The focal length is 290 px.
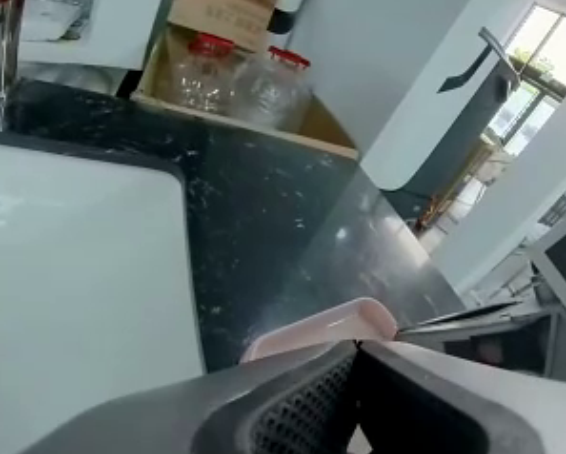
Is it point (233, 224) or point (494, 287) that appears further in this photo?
point (494, 287)

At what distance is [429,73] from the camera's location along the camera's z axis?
613 mm

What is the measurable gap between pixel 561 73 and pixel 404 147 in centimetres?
532.2

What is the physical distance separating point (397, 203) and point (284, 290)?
1217mm

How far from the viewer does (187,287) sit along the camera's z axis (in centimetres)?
20.2

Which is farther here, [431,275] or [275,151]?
[275,151]

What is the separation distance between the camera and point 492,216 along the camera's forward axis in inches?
45.72

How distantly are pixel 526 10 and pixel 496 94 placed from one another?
570.2 centimetres

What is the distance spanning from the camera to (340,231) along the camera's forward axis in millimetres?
308

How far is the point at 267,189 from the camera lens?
312 mm

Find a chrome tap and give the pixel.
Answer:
[2,6]

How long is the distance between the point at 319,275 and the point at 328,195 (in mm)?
136

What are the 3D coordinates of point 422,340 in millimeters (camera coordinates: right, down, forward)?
(92, 81, 178)

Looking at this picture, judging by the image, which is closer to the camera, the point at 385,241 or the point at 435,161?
the point at 385,241

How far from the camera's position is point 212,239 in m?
0.234

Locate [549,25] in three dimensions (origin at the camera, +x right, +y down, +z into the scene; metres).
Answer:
(4.763, -3.794, 3.133)

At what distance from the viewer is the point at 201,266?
0.212m

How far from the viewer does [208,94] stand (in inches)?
32.49
